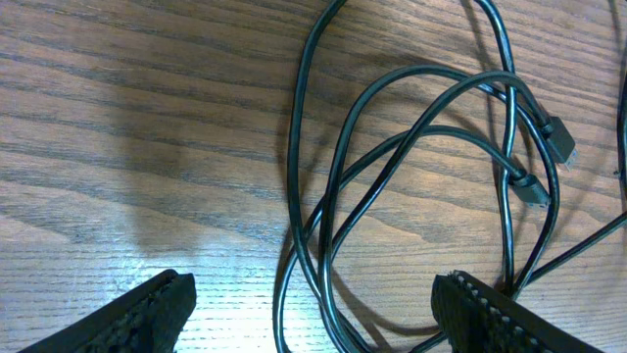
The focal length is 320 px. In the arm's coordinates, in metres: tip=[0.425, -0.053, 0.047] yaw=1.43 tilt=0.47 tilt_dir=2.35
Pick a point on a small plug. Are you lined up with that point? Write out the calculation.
Small plug: at (527, 187)
Where the gripper would land: (278, 239)
Error right in the image: about 0.137 m
Error up in the image: about 0.021 m
Image right, in the arm's axes = (cos(yaw), sin(yaw)) = (cos(1.43), sin(1.43)) = (0.140, 0.990)
Image up, in the arm's axes = (-sin(yaw), cos(yaw)) = (-0.990, 0.140)
Move = error right * image right + error up * image up = 0.137 * (0.140, 0.990) + 0.021 * (-0.990, 0.140) = (-0.002, 0.139) m
New position = tip + move = (0.425, -0.053) + (-0.002, 0.139) = (0.423, 0.086) m
Distance to move = sqrt((-0.002)^2 + 0.139^2) = 0.139 m
Lined up (within 0.02 m)? 0.139 >= 0.02, so no
